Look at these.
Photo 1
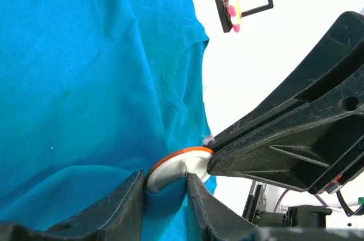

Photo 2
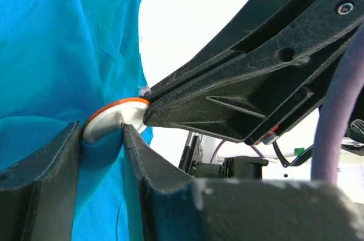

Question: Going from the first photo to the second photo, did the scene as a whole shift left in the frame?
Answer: yes

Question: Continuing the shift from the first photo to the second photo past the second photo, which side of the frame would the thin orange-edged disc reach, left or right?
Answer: left

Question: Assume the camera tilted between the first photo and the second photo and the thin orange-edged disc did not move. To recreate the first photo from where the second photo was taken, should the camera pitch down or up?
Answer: up

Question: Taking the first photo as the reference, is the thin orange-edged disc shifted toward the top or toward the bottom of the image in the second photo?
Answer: toward the top

